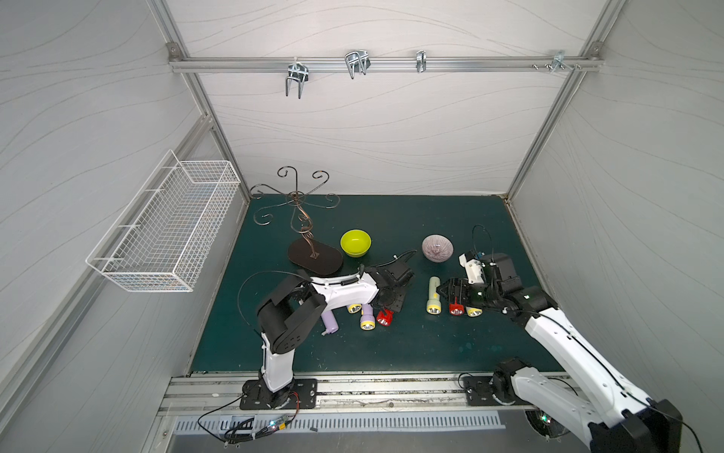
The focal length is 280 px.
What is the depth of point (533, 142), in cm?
106.5
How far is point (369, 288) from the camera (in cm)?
61.6
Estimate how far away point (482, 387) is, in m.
0.747
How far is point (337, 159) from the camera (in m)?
1.118
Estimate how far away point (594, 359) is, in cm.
45.5
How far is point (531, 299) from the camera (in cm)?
55.3
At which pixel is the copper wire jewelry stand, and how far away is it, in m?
(301, 252), 1.019 m
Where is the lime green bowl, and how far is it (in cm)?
(356, 243), 105.2 cm
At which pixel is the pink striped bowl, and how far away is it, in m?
(437, 248), 1.046 m
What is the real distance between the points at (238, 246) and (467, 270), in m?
0.840
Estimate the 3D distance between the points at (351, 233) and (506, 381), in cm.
65.1
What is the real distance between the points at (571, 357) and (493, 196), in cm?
90.3
